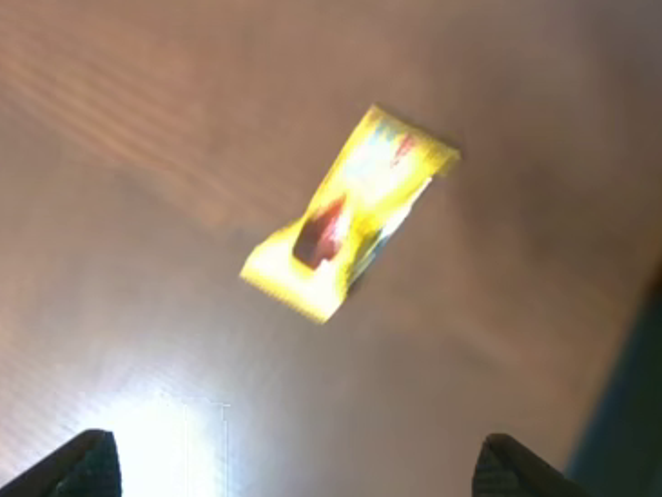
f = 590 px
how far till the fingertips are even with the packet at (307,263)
~20.4 cm
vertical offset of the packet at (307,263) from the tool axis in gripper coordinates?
Down 6.8 cm
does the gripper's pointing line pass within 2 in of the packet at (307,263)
No
